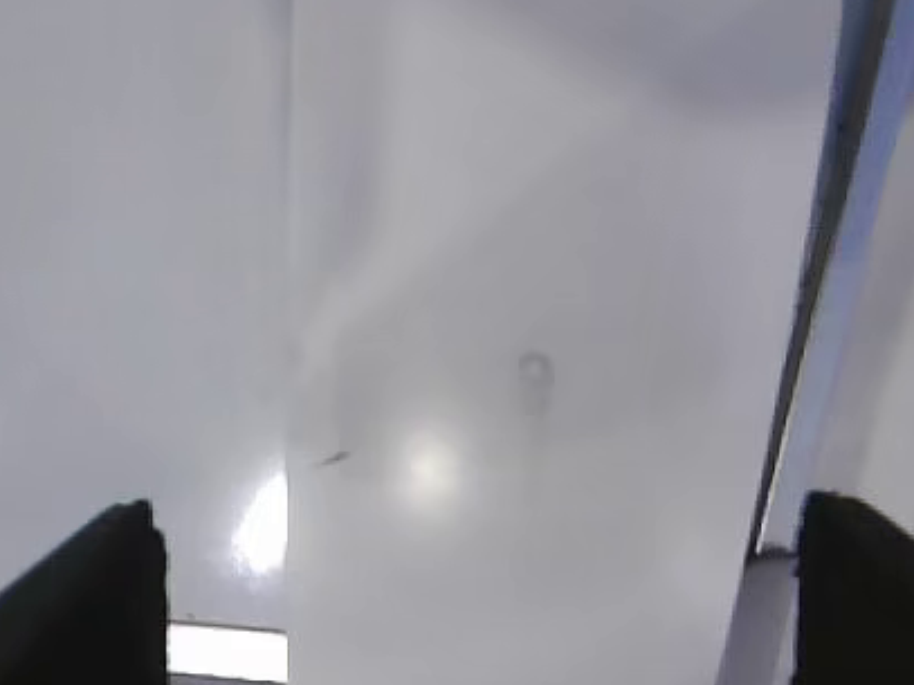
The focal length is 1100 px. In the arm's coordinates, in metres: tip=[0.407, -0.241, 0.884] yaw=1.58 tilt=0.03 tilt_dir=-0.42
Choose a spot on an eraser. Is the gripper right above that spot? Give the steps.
Eraser: at (549, 288)
Going straight down, the gripper lands at: (476, 457)
Error right in the picture ≈ 0.009 m
Error up in the picture ≈ 0.023 m
Picture right, in the arm's axes = (cos(yaw), sin(yaw)) = (cos(1.58), sin(1.58)) = (-0.009, 1.000)
Picture up, in the arm's axes = (-sin(yaw), cos(yaw)) = (-1.000, -0.009)
Move = error right * picture right + error up * picture up = 0.009 * (-0.009, 1.000) + 0.023 * (-1.000, -0.009) = (-0.023, 0.009) m
Goal = tip + move = (0.407, -0.241) + (-0.023, 0.009) = (0.384, -0.232) m
Distance to move = sqrt((-0.023)^2 + 0.009^2) = 0.025 m
Lined up (within 0.02 m)? 0.025 >= 0.02, so no
